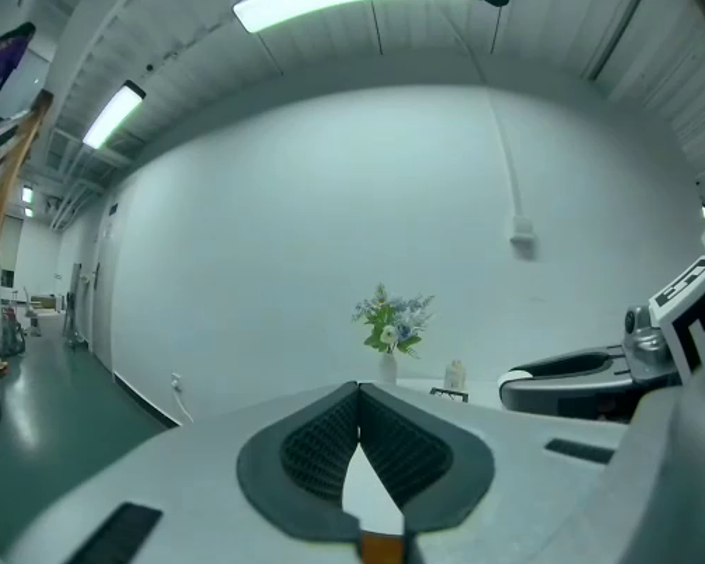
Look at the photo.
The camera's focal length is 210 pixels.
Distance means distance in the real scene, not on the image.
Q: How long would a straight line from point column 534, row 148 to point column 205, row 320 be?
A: About 1836 mm.
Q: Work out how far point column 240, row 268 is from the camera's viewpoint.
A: About 951 mm.
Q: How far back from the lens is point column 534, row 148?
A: About 699 mm.
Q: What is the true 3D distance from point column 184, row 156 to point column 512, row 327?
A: About 2288 mm.
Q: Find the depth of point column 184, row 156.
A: About 1247 mm.
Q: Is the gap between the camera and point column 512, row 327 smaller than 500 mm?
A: No.
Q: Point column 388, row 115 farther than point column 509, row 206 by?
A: About 167 mm.
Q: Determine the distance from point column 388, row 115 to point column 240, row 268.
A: About 1043 mm.
